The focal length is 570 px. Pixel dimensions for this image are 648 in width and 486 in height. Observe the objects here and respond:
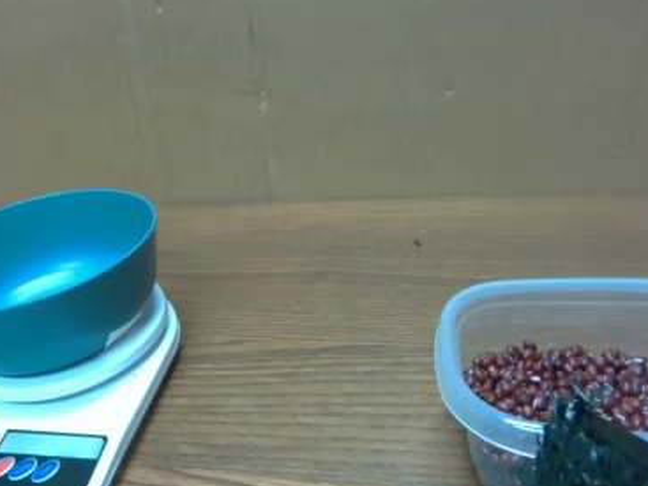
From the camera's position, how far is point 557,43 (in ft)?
1.762

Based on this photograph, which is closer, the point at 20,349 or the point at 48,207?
the point at 20,349

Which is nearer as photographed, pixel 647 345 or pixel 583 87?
pixel 647 345

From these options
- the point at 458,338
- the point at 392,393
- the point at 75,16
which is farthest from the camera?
the point at 75,16

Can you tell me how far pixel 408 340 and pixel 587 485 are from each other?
32.7 centimetres

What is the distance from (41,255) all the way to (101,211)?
2.41 inches

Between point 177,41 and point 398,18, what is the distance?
0.228 metres

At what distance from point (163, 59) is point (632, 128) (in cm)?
47.1

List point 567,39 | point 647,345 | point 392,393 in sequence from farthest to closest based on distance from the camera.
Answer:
point 567,39, point 392,393, point 647,345

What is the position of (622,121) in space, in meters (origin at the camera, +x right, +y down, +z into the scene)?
(0.278, -0.115, 0.561)

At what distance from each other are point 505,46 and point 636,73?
117 mm

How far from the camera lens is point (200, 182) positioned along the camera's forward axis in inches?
25.79

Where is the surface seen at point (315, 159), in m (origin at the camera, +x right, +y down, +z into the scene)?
(-0.011, -0.090, 0.622)

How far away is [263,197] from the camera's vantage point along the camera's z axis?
2.135ft

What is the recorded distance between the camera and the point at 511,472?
0.868ft

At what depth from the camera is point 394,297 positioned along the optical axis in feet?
1.514

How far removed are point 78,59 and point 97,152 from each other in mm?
109

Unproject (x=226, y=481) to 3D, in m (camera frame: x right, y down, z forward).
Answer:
(-0.054, 0.130, 0.315)

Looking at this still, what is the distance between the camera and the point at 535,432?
239 mm

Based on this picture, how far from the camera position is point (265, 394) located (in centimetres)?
37.2

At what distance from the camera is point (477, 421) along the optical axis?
0.824 ft

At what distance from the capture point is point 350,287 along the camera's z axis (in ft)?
1.573

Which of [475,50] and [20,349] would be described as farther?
[475,50]
